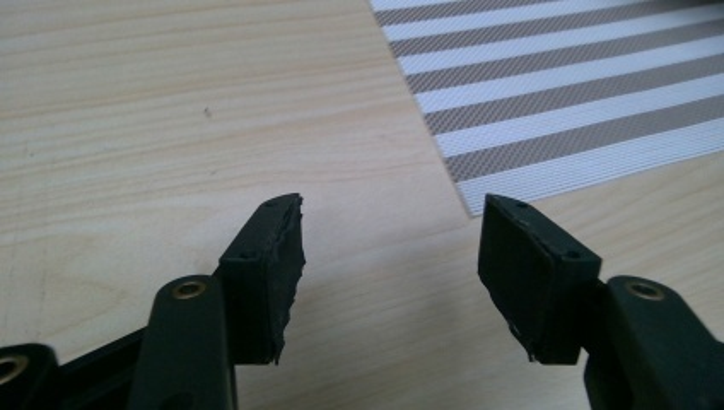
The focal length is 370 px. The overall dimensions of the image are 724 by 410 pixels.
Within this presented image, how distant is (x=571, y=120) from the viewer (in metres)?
0.155

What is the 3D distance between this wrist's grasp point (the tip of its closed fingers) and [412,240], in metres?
0.015

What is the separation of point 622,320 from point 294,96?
0.438 feet

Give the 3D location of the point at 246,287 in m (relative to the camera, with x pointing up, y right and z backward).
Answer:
(-0.016, -0.022, -0.071)

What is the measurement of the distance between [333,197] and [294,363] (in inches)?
2.19

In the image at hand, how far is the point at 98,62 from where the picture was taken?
15.8 centimetres

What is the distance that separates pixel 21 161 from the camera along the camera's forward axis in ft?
0.435

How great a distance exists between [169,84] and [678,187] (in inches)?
8.15

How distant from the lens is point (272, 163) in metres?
0.138

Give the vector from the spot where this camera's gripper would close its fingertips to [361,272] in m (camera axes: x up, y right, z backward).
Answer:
(-0.014, -0.010, -0.006)

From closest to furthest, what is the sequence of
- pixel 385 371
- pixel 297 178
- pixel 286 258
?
1. pixel 286 258
2. pixel 385 371
3. pixel 297 178

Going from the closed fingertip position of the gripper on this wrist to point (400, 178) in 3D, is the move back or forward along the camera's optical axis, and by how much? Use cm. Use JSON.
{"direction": "forward", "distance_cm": 2.4}

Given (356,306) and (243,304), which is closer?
(243,304)

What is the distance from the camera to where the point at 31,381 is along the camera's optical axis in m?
0.052

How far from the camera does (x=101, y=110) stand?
0.145 m

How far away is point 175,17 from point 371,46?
94 mm

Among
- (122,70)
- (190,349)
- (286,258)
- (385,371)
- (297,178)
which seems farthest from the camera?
(122,70)

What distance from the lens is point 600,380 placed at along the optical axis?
6.6 cm

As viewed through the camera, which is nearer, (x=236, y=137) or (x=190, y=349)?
(x=190, y=349)

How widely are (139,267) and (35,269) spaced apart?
3.1 cm

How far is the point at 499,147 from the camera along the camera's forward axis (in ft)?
0.479

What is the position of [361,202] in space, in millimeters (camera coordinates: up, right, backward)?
(1, 0, -132)

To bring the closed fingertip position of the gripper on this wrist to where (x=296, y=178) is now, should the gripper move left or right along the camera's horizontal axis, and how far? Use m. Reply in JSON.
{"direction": "left", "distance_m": 0.034}

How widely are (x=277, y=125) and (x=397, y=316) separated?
85 millimetres

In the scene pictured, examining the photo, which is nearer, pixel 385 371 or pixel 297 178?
pixel 385 371

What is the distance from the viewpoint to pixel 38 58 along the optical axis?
6.16 inches

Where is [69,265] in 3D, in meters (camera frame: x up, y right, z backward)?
(-0.019, -0.092, -0.116)
